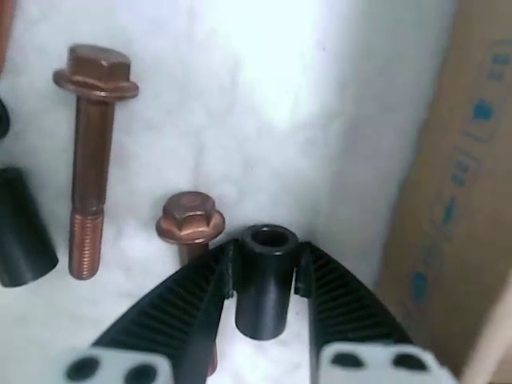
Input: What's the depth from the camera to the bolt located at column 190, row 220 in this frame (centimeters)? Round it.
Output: Estimated at 10 centimeters.
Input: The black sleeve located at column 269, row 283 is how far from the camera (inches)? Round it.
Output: It's about 4 inches away.
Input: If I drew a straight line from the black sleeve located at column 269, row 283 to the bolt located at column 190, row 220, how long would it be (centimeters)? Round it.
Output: Close to 3 centimeters.
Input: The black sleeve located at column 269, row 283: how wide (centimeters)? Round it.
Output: 2 centimeters wide.
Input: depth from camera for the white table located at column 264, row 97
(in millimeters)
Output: 94 millimeters.
